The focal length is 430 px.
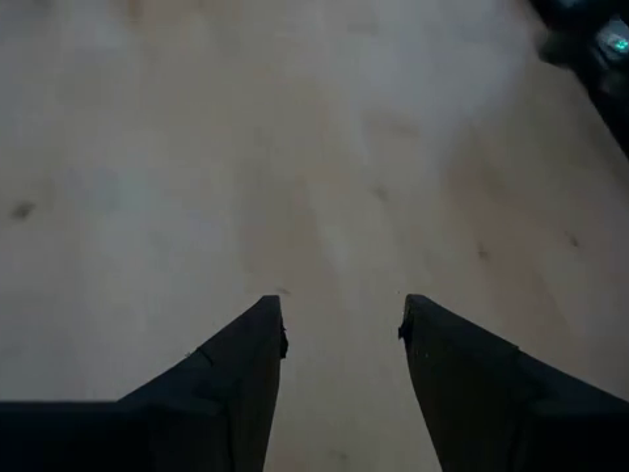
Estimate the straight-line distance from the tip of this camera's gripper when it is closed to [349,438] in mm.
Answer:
100

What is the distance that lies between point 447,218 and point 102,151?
195 mm

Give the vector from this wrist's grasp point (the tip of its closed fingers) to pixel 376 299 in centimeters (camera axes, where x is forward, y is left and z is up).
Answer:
(10.8, -2.5, -1.3)

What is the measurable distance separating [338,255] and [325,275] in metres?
0.015

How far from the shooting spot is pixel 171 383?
2.44 inches

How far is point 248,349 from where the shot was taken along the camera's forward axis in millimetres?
75

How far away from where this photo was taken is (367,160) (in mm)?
260

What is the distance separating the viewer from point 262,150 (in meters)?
0.243

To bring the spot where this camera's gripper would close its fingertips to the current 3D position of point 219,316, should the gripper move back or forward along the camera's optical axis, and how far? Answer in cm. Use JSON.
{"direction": "forward", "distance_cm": 8.3}

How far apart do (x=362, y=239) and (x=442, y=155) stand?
0.091m

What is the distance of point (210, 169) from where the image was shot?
0.228 m

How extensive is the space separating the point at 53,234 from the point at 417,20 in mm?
308

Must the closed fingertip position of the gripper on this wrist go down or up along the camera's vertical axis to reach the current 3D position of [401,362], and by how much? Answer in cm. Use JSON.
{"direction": "down", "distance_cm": 4.2}

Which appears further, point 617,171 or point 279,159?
point 617,171

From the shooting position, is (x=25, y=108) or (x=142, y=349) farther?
(x=25, y=108)

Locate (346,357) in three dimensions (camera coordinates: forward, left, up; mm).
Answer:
(199, -15, -57)

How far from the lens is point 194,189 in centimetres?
22.0

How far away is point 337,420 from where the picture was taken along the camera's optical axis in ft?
0.607

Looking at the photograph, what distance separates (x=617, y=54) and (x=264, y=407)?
1.332ft

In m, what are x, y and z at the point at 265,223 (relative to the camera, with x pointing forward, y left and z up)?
(0.221, 0.026, 0.006)

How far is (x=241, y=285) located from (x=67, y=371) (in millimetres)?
80

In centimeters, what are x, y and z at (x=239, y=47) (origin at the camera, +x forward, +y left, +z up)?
(27.9, 5.0, 12.4)

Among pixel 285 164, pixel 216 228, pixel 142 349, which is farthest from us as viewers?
pixel 285 164

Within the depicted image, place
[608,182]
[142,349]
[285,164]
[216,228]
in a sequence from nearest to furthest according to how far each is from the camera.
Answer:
1. [142,349]
2. [216,228]
3. [285,164]
4. [608,182]

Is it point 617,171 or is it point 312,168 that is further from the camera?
point 617,171

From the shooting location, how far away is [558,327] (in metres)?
0.238

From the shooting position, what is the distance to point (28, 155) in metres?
0.205
